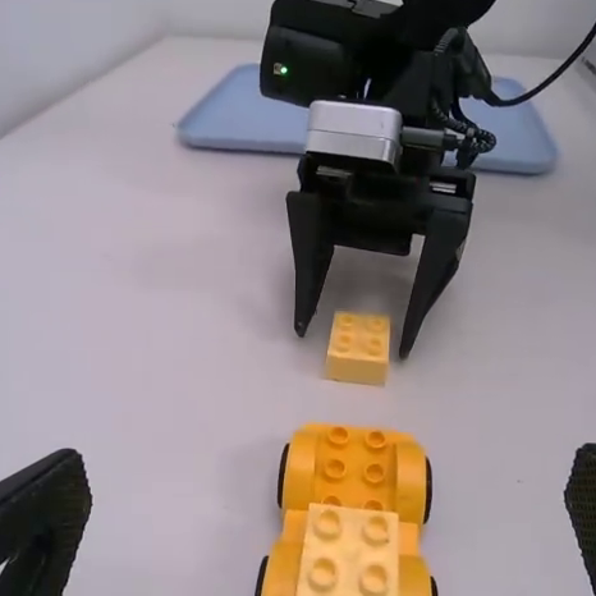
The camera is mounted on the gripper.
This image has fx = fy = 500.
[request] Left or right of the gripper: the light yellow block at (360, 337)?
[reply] right
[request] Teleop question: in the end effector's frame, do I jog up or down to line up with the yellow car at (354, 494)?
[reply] down
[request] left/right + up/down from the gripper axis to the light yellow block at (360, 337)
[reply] 1.7 cm to the right and 6.6 cm down
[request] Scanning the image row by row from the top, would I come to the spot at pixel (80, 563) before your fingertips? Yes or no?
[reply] no
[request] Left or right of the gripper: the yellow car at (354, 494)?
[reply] right
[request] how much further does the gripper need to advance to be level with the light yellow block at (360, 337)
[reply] 16.1 cm
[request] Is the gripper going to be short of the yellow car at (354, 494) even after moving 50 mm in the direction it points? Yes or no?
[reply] yes
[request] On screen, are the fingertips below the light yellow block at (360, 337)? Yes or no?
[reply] yes
